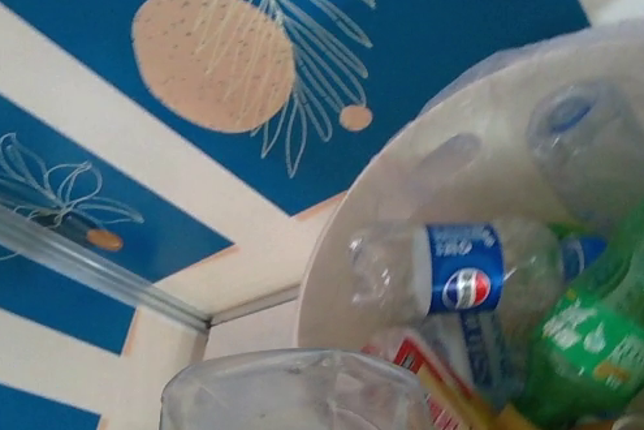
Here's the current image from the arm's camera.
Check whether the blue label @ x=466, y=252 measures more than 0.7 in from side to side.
Yes.

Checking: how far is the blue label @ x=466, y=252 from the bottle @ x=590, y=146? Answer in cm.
8.6 cm.

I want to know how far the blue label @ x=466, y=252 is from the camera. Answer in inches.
11.5 in.

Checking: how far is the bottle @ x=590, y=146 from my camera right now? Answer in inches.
10.9 in.

